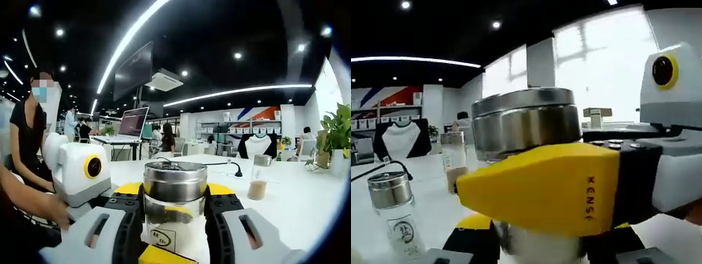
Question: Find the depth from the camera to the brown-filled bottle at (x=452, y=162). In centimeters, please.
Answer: 30.3

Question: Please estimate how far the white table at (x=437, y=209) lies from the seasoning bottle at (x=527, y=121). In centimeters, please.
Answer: 25.5

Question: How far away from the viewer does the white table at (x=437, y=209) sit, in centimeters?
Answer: 22.5

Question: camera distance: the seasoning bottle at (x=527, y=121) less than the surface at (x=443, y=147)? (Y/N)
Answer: Y

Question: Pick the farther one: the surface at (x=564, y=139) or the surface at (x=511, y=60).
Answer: surface at (x=511, y=60)

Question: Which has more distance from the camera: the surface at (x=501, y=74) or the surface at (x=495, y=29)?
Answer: surface at (x=501, y=74)

